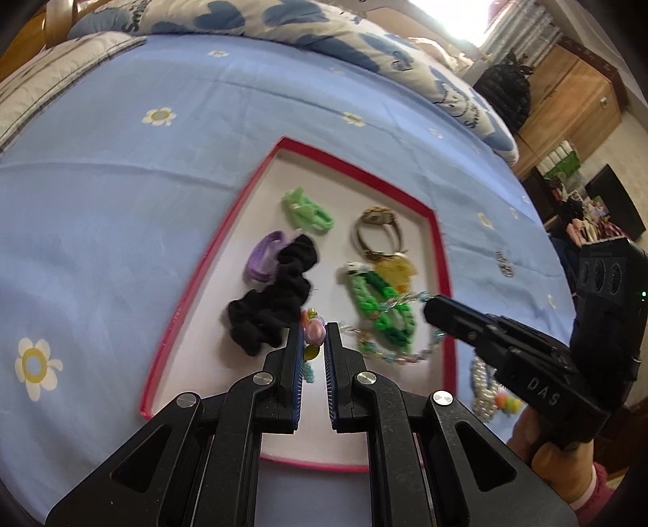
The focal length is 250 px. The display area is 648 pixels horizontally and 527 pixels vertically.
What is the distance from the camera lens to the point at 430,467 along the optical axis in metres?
0.050

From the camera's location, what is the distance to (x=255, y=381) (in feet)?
0.250

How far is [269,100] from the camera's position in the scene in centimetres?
32.2

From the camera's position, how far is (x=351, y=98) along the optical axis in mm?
440

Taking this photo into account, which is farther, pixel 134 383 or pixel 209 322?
pixel 209 322

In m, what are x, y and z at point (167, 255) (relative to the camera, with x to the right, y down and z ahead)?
(-0.107, -0.009, 0.163)

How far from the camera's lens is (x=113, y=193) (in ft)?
0.539

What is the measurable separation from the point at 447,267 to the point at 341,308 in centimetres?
12.9

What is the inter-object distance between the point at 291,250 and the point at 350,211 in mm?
127

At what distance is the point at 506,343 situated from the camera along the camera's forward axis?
4.00 inches

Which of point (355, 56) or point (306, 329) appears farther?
point (355, 56)

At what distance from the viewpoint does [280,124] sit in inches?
11.73

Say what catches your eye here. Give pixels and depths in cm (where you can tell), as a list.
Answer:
- green braided band [382, 306]
- red-rimmed tray [439, 243]: 26.1 cm
- black scrunchie [275, 296]: 14.5 cm

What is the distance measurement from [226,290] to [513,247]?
58.5 cm

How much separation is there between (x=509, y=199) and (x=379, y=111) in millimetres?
536

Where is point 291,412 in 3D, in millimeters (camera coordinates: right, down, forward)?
(-7, 45, 69)

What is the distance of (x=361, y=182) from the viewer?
0.282m

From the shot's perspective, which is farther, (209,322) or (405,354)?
(405,354)
